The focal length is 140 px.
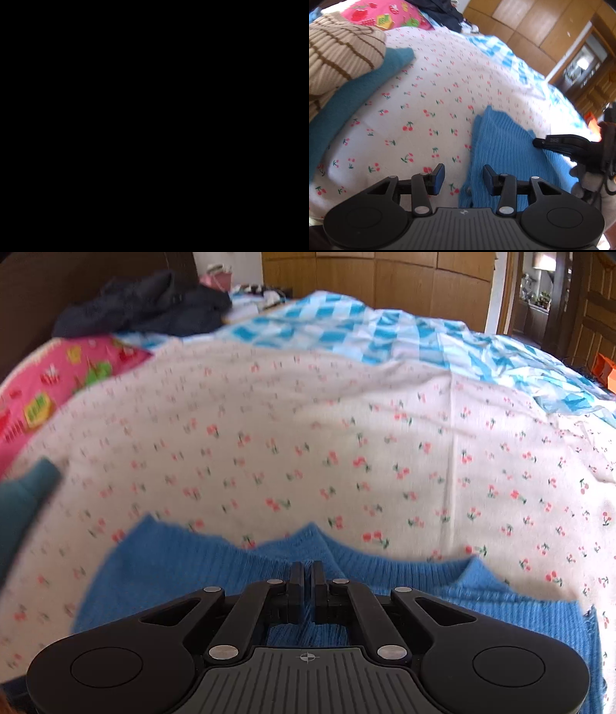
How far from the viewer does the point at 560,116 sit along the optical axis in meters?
0.478

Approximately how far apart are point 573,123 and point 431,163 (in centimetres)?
80.7

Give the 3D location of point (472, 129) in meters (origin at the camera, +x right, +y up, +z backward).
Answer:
(0.017, -0.007, -0.230)

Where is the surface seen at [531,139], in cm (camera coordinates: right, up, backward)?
(13.1, -2.8, -25.3)

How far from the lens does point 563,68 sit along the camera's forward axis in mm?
2192

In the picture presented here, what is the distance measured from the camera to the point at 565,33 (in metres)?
1.392

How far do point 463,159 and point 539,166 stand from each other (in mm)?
128

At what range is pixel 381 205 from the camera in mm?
54

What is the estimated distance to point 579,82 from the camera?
9.560ft

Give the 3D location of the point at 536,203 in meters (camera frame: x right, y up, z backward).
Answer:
(0.037, -0.039, -0.058)

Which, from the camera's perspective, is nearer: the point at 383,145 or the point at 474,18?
the point at 383,145

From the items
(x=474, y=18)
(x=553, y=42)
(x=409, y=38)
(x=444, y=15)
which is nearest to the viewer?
(x=409, y=38)

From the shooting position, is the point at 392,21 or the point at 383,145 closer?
the point at 383,145

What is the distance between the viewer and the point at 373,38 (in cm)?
13.4

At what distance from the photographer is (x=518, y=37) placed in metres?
1.737

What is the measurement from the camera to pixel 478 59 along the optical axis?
490 millimetres

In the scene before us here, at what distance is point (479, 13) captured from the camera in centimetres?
169.9

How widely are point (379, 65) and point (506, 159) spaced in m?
0.213

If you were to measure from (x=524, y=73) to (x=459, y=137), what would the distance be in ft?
2.388

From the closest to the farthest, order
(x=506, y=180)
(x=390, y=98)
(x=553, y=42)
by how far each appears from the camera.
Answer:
(x=506, y=180) < (x=390, y=98) < (x=553, y=42)

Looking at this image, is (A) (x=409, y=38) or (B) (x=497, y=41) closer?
(A) (x=409, y=38)

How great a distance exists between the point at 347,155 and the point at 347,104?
0.201 ft

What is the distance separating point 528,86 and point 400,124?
1.876 feet
